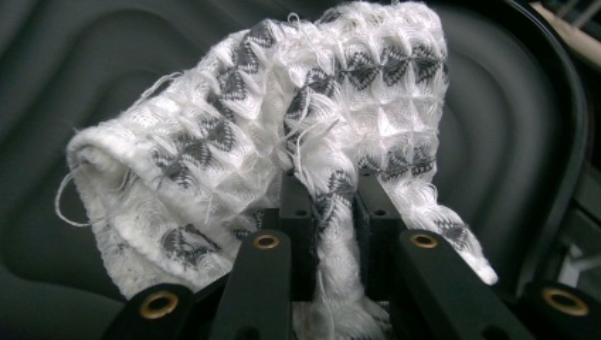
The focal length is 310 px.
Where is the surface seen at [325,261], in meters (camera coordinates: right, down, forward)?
(0.007, 0.025, 0.083)

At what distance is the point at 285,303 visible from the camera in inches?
2.07

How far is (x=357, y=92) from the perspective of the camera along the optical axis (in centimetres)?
10.6

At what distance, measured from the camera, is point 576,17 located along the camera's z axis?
0.894 metres

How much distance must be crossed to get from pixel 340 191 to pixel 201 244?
1.94 inches

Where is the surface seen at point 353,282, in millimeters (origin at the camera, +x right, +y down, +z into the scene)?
(14, 30, 82)

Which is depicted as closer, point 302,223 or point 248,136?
point 302,223

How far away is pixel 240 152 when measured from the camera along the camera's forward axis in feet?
0.338

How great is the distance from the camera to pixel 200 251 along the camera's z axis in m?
0.101

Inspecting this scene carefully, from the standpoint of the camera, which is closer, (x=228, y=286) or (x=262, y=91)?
(x=228, y=286)

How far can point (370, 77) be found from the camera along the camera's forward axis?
0.346 ft

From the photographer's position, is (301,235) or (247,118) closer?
(301,235)

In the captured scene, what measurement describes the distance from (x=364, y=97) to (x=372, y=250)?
5.4 centimetres

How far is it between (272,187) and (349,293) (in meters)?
0.043

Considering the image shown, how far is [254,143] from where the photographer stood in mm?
105

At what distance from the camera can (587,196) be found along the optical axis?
1299 millimetres

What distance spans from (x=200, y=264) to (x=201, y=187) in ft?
0.081

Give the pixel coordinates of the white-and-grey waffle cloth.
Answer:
(284,142)
